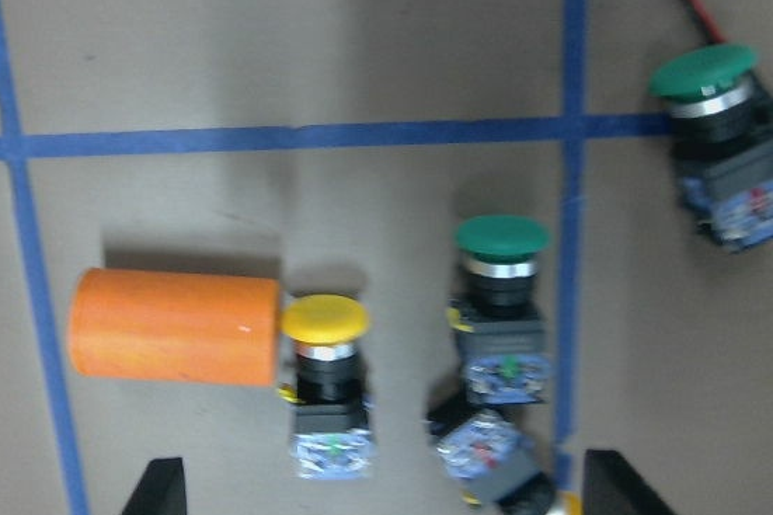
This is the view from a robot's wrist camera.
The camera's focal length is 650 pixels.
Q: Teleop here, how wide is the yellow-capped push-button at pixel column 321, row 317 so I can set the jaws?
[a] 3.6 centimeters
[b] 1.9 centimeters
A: a
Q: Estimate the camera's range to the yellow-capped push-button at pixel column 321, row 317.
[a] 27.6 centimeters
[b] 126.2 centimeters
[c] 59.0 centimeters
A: a
